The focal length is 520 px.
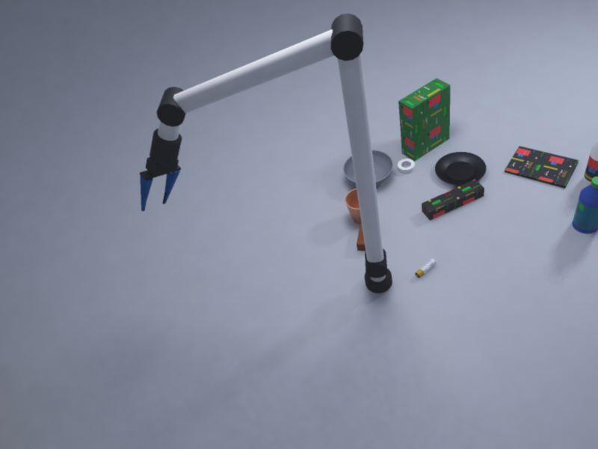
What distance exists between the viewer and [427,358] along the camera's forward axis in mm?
1255

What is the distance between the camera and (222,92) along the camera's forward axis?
39.49 inches

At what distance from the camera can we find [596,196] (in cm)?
131.5

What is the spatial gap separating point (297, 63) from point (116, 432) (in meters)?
0.977

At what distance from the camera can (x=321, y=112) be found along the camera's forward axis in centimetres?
200.4

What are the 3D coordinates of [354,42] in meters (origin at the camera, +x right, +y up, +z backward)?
(0.093, 0.305, -0.878)

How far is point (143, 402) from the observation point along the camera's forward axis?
1.325m

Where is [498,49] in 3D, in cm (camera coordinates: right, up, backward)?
(78.0, 68.4, -205.4)

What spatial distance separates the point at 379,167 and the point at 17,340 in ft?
4.027

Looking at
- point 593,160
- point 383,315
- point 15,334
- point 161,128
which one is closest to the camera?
point 161,128

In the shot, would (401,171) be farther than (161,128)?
Yes

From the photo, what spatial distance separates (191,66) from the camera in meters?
2.442

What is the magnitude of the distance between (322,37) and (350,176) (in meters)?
0.833

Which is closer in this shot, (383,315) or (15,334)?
(383,315)

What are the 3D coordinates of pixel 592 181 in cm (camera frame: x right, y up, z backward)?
(73.2, 10.7, -130.7)

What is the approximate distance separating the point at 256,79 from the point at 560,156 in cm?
107.8

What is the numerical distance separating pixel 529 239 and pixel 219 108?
1309 millimetres

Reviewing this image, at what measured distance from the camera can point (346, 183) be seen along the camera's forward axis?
171.5cm

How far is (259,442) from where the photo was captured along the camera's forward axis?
1199 mm

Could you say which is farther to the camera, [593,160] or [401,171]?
[401,171]

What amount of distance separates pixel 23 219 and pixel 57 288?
42.5 cm

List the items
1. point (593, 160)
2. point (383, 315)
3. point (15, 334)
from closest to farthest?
point (383, 315), point (593, 160), point (15, 334)

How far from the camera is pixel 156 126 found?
2.165m
